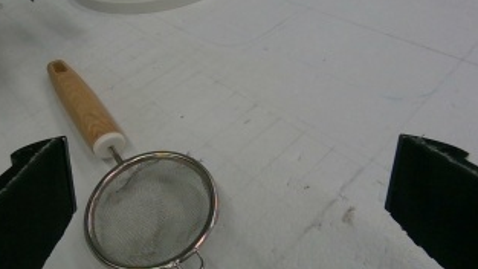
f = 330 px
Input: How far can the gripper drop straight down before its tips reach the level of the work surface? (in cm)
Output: approx. 7.1 cm
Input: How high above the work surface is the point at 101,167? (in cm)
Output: approx. 0.0 cm
